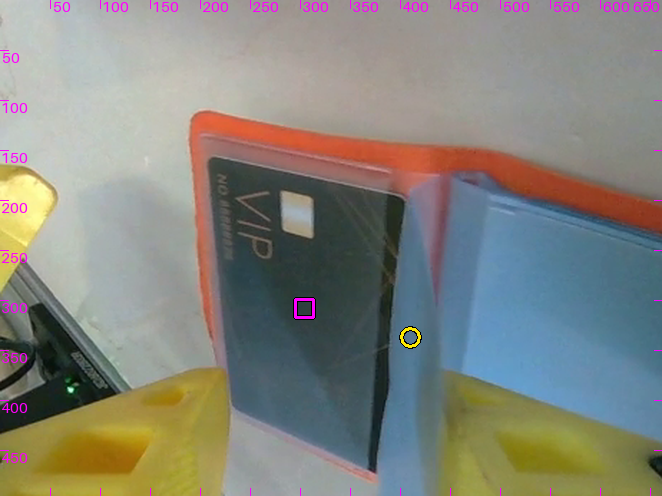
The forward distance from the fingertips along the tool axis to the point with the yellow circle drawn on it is 2.8 cm.
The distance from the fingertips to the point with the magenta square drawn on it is 4.3 cm.
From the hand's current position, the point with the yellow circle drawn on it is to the right.
